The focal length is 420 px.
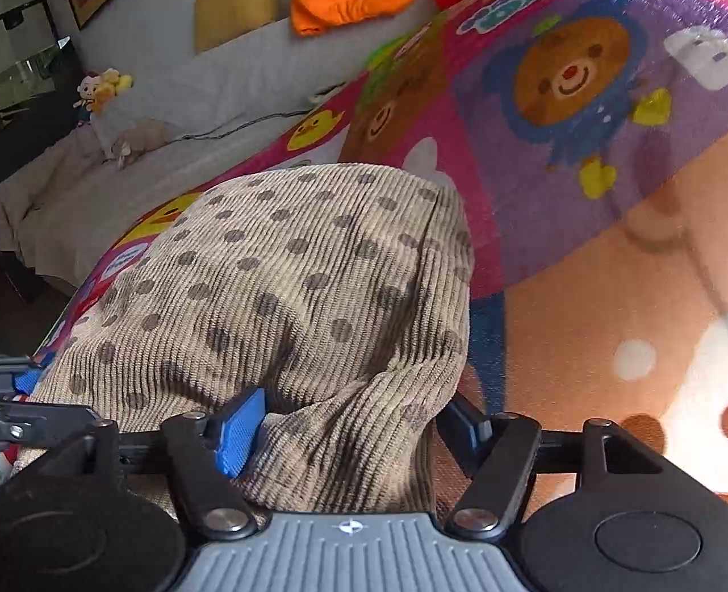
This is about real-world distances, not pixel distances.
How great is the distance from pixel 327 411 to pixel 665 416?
11.4 centimetres

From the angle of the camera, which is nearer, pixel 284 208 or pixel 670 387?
pixel 670 387

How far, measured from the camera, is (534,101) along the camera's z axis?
0.715 feet

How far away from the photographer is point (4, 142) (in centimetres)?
149.1

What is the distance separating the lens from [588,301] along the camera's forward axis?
0.531ft

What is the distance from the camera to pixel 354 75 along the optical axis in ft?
2.831

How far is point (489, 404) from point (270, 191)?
0.446 feet

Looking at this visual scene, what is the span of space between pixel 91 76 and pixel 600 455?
2376mm

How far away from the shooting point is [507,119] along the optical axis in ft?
0.777

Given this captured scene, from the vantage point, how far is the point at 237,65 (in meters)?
1.082

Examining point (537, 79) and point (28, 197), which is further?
point (28, 197)

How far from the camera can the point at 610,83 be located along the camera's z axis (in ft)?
0.551

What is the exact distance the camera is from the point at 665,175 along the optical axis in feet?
0.449

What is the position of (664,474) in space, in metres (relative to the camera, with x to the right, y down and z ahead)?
(0.057, 0.033, 0.060)

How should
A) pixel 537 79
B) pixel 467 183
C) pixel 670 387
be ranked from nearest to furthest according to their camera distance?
pixel 670 387 < pixel 537 79 < pixel 467 183

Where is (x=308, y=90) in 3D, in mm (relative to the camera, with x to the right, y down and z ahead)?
(-136, -509, 957)

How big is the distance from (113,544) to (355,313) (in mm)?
110

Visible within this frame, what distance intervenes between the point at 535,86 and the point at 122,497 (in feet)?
0.884

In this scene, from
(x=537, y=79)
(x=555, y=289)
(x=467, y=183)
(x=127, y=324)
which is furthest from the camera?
(x=467, y=183)

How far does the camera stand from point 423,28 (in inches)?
21.00

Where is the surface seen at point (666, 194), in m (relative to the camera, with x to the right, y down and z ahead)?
(0.123, -0.041, 0.135)

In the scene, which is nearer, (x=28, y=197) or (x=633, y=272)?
(x=633, y=272)

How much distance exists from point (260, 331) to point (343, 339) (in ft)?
0.093
